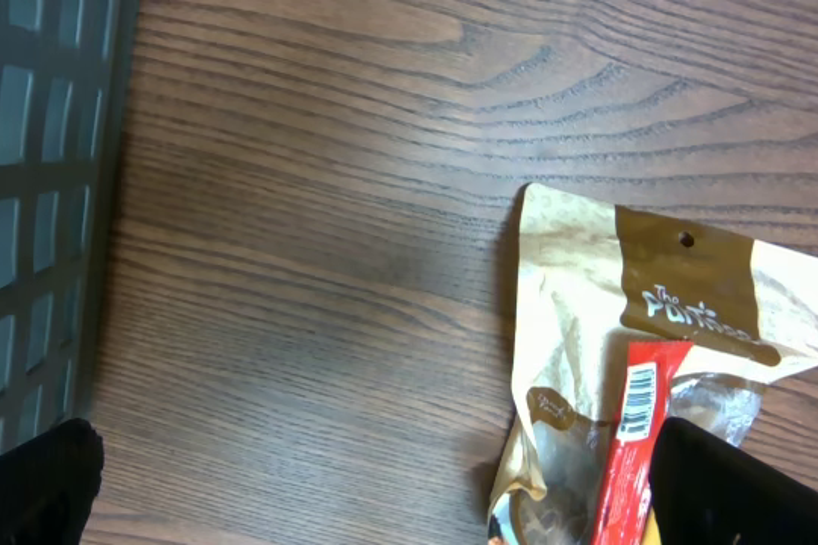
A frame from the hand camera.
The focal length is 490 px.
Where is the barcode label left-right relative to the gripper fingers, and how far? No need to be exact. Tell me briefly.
Just about 11cm right.
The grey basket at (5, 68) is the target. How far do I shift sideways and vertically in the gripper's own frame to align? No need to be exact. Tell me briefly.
Move 10cm left and 6cm up.
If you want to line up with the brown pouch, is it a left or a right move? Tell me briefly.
Pretty sure it's right.
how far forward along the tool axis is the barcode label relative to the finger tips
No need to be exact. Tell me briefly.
About 9cm along the axis.
